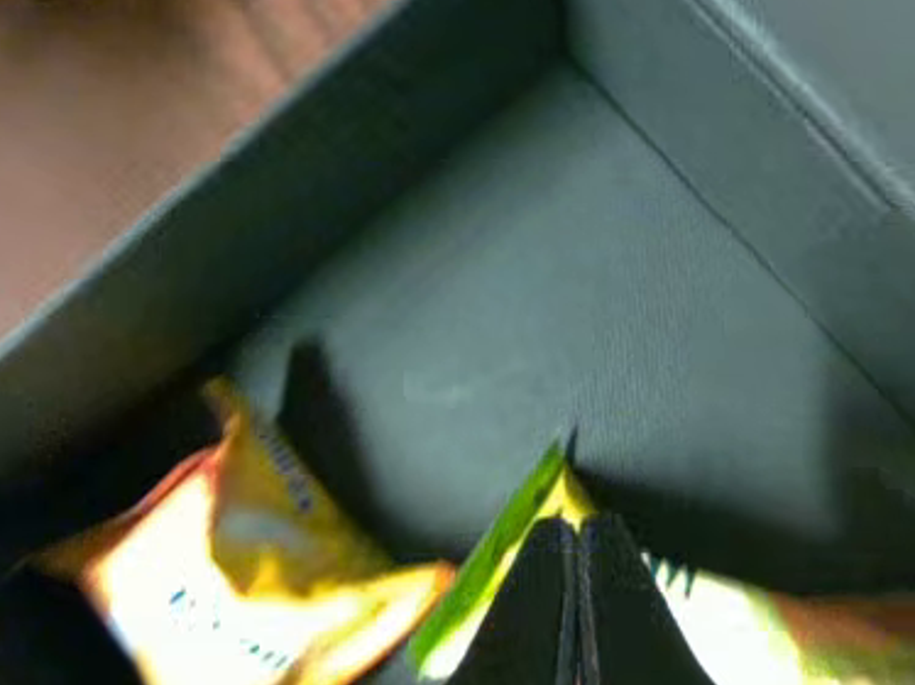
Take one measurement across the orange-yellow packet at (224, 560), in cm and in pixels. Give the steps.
Physical span ≈ 5.8 cm
Edge pixels: (153, 489), (347, 683)
Apparent span = √((347 − 153)² + (683 − 489)²) = 274 px
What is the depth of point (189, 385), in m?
0.19
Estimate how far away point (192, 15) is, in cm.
20.6
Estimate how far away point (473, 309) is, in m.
0.20
